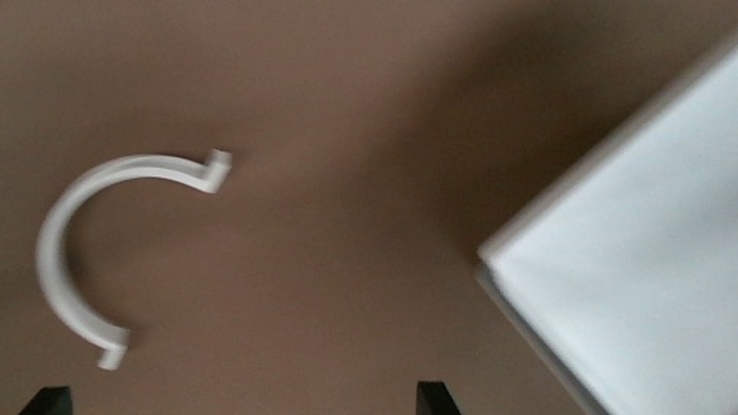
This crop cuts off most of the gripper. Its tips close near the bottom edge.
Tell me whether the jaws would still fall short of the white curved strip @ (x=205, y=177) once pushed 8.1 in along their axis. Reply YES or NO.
YES
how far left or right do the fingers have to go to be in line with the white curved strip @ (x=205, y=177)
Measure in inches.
Left: 1.9 in
